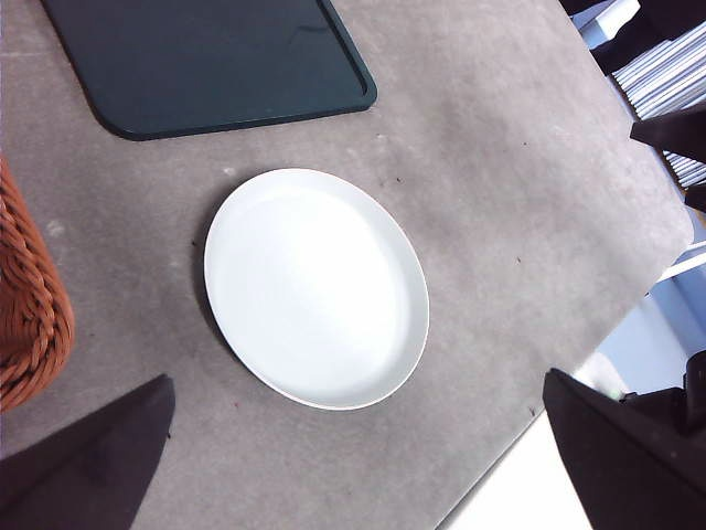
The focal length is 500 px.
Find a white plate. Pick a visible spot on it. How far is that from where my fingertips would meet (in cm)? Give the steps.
Where the fingertips would meet: pixel (365, 386), depth ≈ 12.3 cm
White plate: pixel (316, 284), depth ≈ 37.9 cm
Forward = object depth - fingertip depth = 37.9 - 12.3 = 25.6 cm
Right of the fingertips ≈ -3.5 cm
Down from the fingertips ≈ -1.5 cm
Total distance = √(forward² + right² + down²) = √(25.6² + (-3.5)² + (-1.5)²) = 25.9 cm
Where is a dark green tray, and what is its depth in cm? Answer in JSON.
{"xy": [210, 61], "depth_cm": 40.3}
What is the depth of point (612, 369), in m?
0.57
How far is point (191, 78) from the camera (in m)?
0.39
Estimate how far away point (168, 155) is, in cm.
35.6
